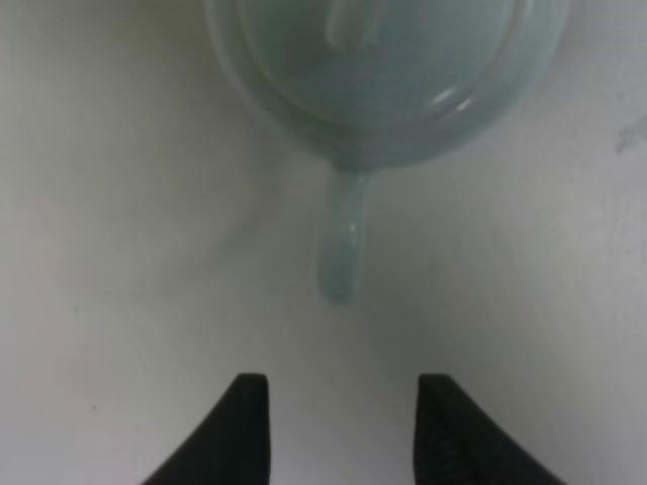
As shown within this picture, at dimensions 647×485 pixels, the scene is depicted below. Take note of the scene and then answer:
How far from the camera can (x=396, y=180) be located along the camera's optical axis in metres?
0.19

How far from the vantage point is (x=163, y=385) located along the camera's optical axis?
226mm

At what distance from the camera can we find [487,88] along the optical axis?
0.569 feet

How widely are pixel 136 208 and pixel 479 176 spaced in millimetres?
110

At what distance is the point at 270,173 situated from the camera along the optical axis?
0.19 metres

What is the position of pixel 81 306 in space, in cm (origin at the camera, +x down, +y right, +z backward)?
(2.4, -8.5, -21.9)

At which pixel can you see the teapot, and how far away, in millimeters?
(384, 71), 175 millimeters

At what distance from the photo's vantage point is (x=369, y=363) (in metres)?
0.21

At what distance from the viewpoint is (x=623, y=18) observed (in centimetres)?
16.3

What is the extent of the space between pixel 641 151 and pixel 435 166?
0.06 metres

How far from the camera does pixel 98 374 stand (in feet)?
0.75

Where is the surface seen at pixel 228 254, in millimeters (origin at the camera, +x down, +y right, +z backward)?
(5, -31, -204)

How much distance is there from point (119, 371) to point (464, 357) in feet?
0.41

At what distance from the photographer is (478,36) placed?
6.66 inches

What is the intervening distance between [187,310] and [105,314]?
0.100ft
